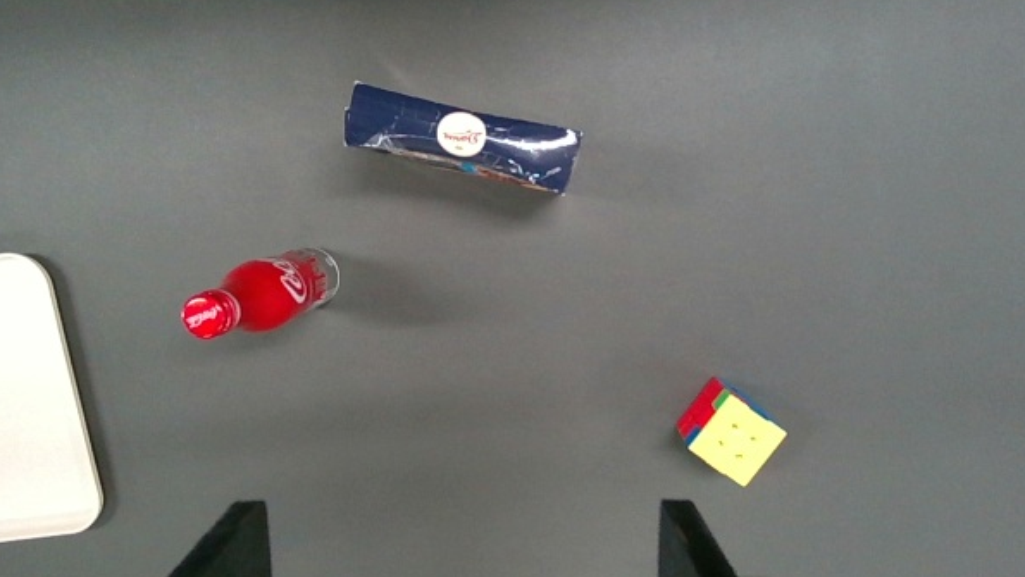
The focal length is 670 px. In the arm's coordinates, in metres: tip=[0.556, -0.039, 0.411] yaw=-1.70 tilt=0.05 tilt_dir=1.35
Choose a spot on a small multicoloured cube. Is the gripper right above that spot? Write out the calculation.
Small multicoloured cube: pixel (722, 426)
Spot straight below the gripper: (515, 285)
Gap right in the picture ≈ 0.163 m
Gap up in the picture ≈ -0.109 m
Picture right, in the arm's axes = (cos(yaw), sin(yaw)) = (cos(-1.70), sin(-1.70)) = (-0.129, -0.992)
Picture up, in the arm's axes = (-sin(yaw), cos(yaw)) = (0.992, -0.129)
Move = gap right · picture right + gap up · picture up = 0.163 · (-0.129, -0.992) + (-0.109) · (0.992, -0.129) = (-0.129, -0.148) m
Goal = tip + move = (0.556, -0.039) + (-0.129, -0.148) = (0.427, -0.187) m
Length of the move = √((-0.129)² + (-0.148)²) = 0.196 m
Lined up (within 0.02 m)? 0.196 ≥ 0.02, so no
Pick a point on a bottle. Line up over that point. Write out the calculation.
Bottle: pixel (262, 293)
Spot straight below the gripper: (515, 285)
Gap right in the picture ≈ -0.168 m
Gap up in the picture ≈ 0.013 m
Picture right, in the arm's axes = (cos(yaw), sin(yaw)) = (cos(-1.70), sin(-1.70)) = (-0.129, -0.992)
Picture up, in the arm's axes = (-sin(yaw), cos(yaw)) = (0.992, -0.129)
Move = gap right · picture right + gap up · picture up = -0.168 · (-0.129, -0.992) + 0.013 · (0.992, -0.129) = (0.035, 0.165) m
Goal = tip + move = (0.556, -0.039) + (0.035, 0.165) = (0.591, 0.126) m
Length of the move = √(0.035² + 0.165²) = 0.169 m
Already lined up (within 0.02 m)? 0.169 ≥ 0.02, so no
